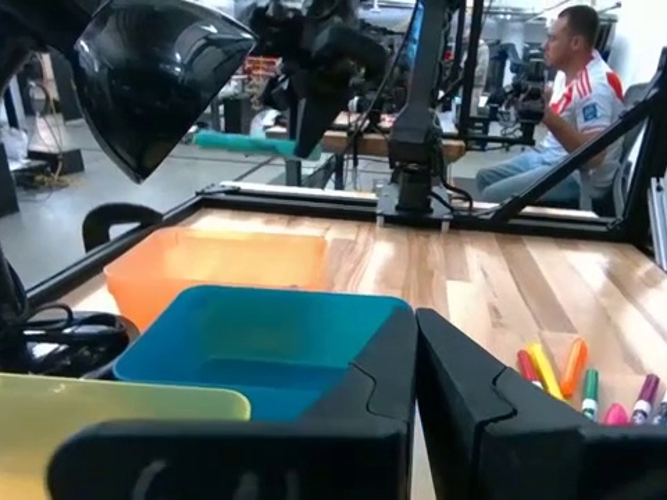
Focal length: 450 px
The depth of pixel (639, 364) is 400mm.
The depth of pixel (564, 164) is 684mm.
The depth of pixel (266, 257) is 523mm.
